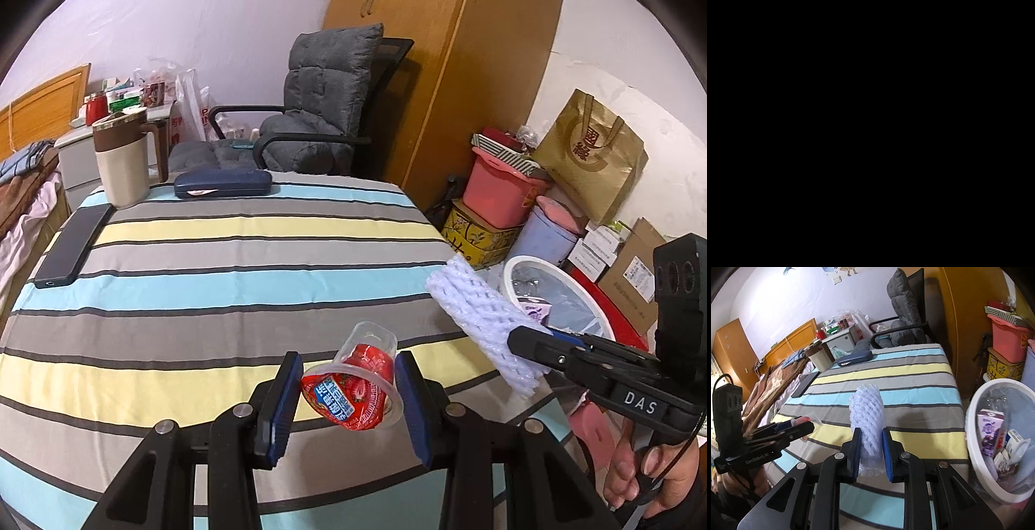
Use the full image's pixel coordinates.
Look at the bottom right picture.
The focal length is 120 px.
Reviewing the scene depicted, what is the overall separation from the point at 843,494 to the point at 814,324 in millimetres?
1444

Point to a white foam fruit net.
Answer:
(868, 419)

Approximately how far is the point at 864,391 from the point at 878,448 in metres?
0.073

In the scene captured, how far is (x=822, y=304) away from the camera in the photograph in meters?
0.978

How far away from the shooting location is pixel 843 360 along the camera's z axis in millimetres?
459

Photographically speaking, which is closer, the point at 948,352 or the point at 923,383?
the point at 923,383

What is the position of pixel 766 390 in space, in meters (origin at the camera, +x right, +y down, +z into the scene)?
(-1.142, -0.114, 1.026)

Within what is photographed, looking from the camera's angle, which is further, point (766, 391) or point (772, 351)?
point (772, 351)

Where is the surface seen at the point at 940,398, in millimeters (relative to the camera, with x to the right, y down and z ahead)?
(134, -6, 208)

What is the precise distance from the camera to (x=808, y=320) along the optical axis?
1.104 meters

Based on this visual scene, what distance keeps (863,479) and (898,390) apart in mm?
190

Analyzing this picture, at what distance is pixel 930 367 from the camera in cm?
28.5

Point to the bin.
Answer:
(974, 449)

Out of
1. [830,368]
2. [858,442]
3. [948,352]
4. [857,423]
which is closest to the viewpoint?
[858,442]

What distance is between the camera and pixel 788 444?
0.405 feet

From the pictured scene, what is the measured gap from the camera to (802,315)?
106.2 centimetres

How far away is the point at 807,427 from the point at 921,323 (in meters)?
0.575

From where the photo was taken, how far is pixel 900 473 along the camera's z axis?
6.5cm

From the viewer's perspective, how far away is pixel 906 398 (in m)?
0.239

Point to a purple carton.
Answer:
[991,431]
